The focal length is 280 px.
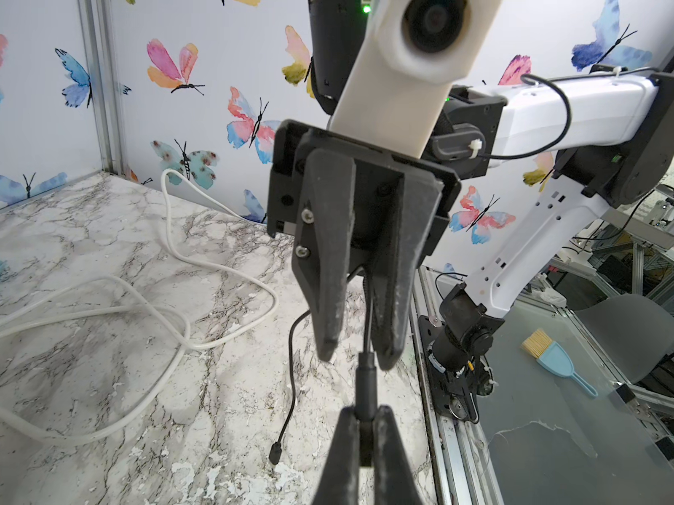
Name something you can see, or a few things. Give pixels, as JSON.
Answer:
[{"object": "black cable", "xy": [365, 380]}]

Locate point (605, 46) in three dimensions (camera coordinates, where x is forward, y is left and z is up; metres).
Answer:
(0.511, -0.518, 0.373)

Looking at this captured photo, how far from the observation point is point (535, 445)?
436 mm

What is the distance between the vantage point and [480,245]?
0.742 meters

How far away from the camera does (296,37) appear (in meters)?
0.561

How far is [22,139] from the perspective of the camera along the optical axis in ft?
1.688

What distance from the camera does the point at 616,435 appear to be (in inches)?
19.84

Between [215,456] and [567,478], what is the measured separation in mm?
512

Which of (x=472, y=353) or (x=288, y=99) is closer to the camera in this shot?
(x=472, y=353)

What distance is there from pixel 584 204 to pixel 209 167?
725 mm

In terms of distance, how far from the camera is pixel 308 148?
12.4cm

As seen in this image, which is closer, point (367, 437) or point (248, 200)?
point (367, 437)

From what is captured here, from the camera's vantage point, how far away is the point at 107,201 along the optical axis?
23.42 inches

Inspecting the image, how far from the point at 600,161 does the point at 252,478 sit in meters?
0.505

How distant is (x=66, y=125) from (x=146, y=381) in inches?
20.15

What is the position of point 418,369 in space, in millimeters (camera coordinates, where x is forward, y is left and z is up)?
(495, -147, -196)

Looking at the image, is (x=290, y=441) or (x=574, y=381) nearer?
(x=290, y=441)

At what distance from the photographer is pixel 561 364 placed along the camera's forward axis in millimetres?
607
